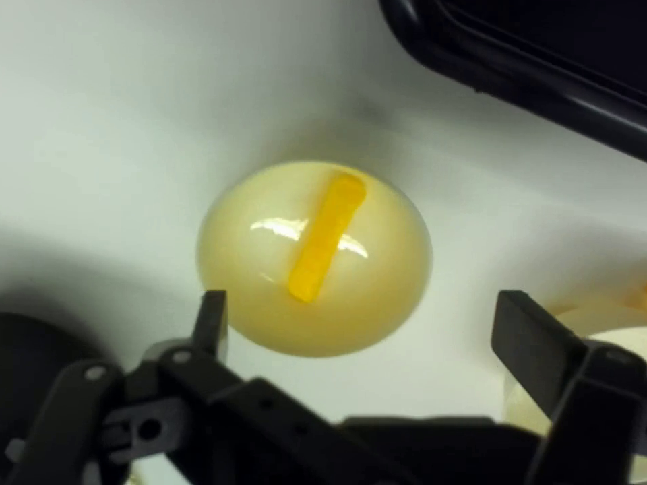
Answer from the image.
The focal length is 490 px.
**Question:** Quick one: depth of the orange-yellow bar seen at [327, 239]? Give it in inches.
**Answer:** ~7.5 inches.

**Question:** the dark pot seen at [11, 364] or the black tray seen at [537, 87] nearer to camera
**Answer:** The black tray.

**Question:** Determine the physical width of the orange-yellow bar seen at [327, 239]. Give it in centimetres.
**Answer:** ~1.4 centimetres.

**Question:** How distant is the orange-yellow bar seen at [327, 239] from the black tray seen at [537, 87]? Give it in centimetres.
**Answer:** ~8.5 centimetres.

